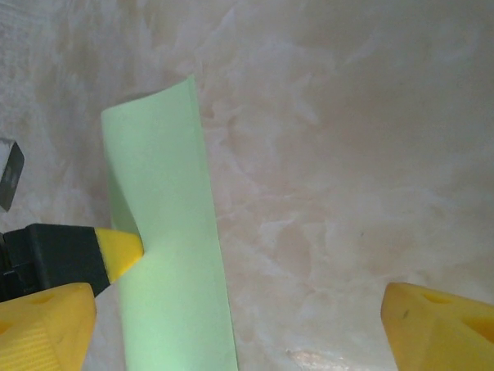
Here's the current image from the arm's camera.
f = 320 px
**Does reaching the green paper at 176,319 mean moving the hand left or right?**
Left

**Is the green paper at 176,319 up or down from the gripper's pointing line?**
Down

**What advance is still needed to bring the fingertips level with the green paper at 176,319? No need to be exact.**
9 cm

